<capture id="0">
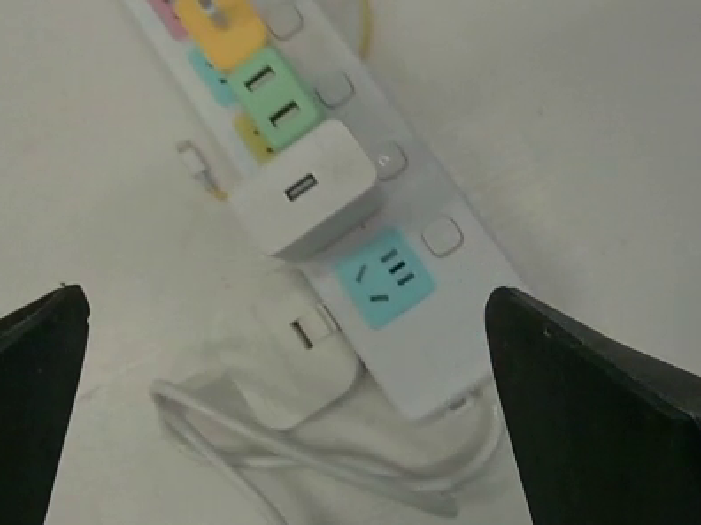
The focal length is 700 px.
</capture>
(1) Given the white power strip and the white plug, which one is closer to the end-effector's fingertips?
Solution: the white plug
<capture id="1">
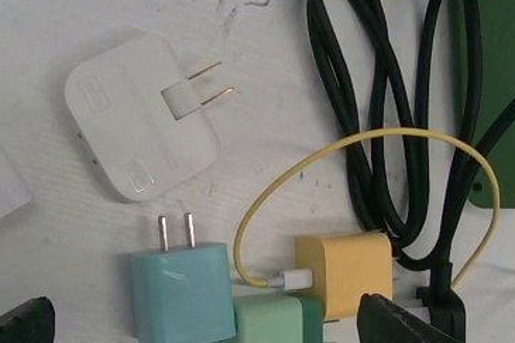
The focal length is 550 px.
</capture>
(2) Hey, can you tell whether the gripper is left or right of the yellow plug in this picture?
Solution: left
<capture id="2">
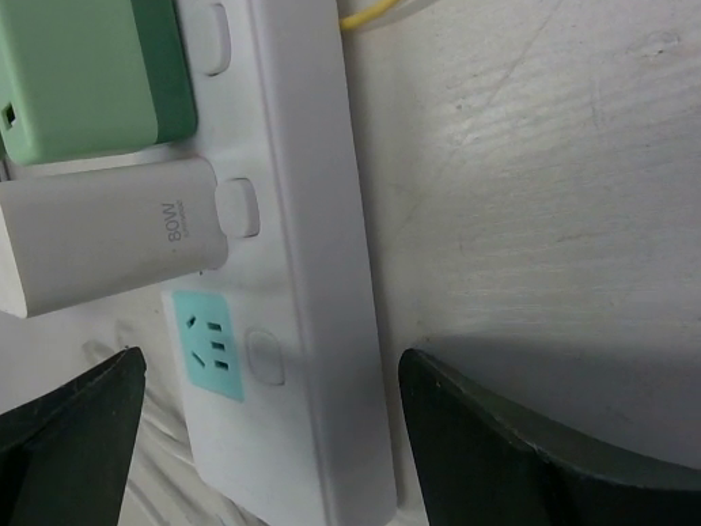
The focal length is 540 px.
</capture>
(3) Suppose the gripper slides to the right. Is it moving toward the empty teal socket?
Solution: nope
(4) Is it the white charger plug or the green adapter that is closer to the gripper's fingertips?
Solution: the white charger plug
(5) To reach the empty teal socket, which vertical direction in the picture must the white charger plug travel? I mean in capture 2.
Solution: down
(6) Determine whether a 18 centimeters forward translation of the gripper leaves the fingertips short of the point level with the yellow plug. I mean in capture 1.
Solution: nope
